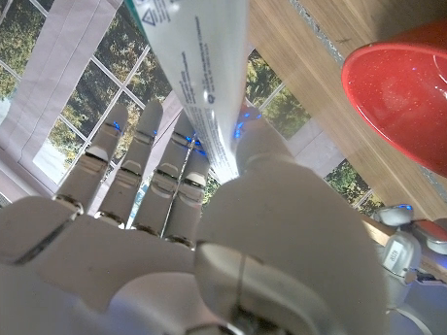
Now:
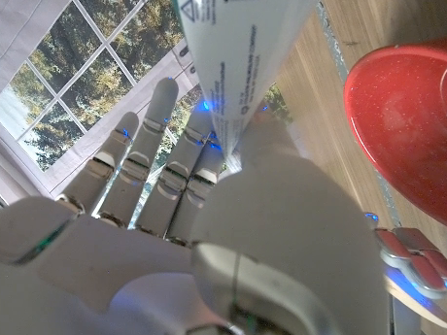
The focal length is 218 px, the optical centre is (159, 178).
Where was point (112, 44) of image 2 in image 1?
[128, 86]
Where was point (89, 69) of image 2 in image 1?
[112, 111]
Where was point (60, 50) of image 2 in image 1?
[86, 101]
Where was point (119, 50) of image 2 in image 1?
[134, 90]
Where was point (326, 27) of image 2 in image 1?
[317, 32]
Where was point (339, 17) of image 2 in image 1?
[326, 22]
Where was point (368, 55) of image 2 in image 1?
[353, 53]
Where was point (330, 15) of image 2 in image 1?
[318, 21]
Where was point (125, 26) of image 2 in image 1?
[137, 69]
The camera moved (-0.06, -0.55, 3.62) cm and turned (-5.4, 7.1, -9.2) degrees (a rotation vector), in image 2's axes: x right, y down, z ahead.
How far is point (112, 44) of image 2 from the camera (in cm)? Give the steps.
Same point in image 1: (128, 86)
Lens distortion: small, but non-square pixels can throw off triangulation
Estimated depth ≈ 55.3 cm
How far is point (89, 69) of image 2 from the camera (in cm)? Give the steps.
Same point in image 1: (112, 111)
Lens distortion: small, but non-square pixels can throw off triangulation
Estimated depth ≈ 58.1 cm
